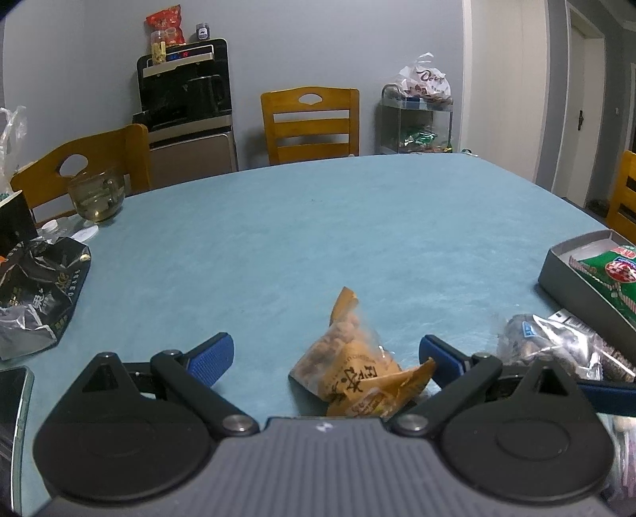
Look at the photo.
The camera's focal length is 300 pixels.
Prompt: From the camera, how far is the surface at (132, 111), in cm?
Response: Approx. 100.7 centimetres.

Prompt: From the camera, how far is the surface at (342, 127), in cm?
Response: Approx. 120.4 centimetres.

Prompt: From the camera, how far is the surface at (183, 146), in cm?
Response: Approx. 88.1 centimetres.

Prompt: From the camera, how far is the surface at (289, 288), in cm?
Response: Approx. 25.0 centimetres.

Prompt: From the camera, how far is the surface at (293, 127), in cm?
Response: Approx. 116.7 centimetres.

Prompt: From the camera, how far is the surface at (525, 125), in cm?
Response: Approx. 172.2 centimetres.

